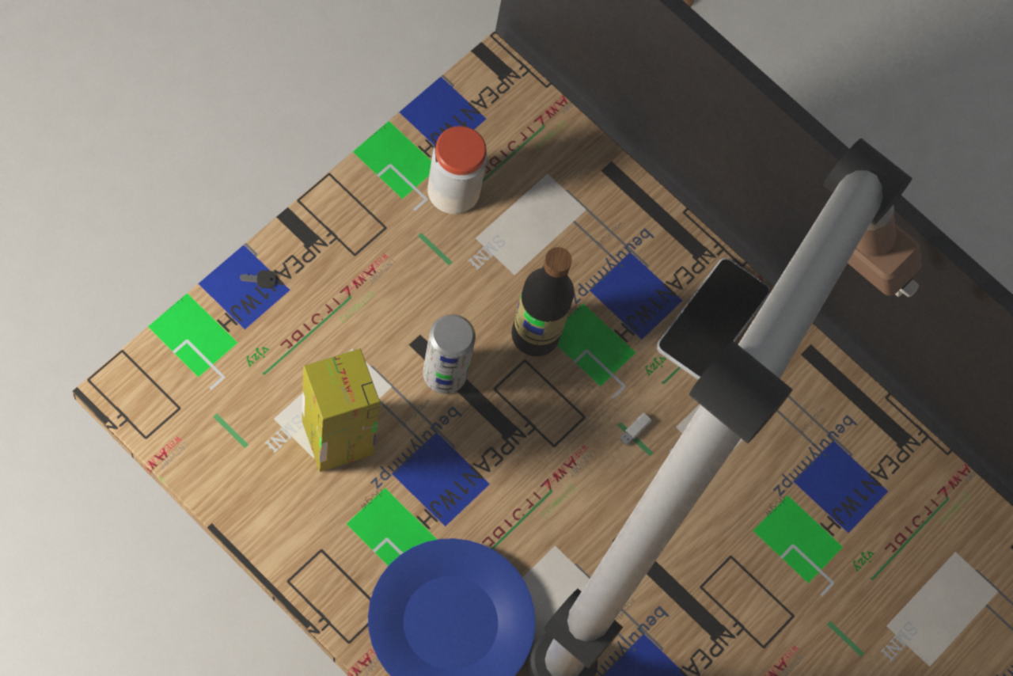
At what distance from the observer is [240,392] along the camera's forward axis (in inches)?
99.59

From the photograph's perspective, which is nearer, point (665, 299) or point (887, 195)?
point (887, 195)

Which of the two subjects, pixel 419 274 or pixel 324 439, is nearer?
pixel 324 439

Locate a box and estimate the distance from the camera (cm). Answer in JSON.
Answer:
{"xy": [339, 409], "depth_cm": 233.2}

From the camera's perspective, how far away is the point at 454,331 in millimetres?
2441

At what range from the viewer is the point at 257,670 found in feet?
10.524

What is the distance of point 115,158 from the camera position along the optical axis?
348.8cm

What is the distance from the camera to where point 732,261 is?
8.683 ft

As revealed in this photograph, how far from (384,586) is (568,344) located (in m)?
0.383

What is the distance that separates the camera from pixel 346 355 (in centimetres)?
235.6

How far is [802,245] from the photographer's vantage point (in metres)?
1.939

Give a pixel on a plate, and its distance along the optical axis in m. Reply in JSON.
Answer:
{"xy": [451, 613], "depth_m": 2.454}

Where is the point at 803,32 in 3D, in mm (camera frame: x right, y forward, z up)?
(519, 3704, 533)

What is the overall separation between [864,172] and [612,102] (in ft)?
2.214

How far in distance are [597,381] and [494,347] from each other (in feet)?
0.435

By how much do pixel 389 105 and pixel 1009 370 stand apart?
146.6 cm

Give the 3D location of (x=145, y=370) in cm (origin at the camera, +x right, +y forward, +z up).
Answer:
(-43.0, 252.8, -3.8)

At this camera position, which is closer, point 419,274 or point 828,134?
point 828,134

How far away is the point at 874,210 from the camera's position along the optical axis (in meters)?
2.023
